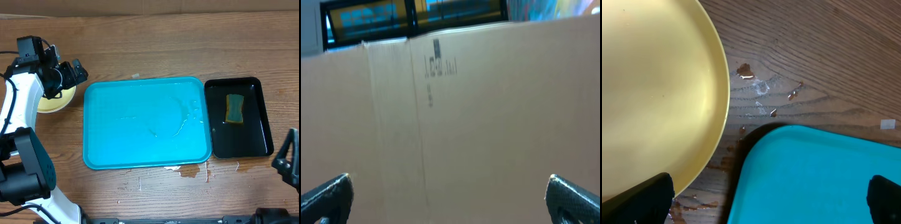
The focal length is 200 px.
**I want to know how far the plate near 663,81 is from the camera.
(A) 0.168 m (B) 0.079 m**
(A) 0.168 m

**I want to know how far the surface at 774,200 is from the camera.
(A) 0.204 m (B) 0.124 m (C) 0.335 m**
(A) 0.204 m

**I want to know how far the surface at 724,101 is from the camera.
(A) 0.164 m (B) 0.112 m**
(A) 0.164 m

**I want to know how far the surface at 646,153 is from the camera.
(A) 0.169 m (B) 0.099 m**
(A) 0.169 m

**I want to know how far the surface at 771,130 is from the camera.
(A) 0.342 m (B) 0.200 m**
(B) 0.200 m

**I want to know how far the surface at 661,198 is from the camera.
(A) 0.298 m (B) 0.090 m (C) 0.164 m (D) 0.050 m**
(B) 0.090 m

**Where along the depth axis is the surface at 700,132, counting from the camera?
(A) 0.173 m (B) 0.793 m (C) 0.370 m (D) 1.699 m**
(A) 0.173 m

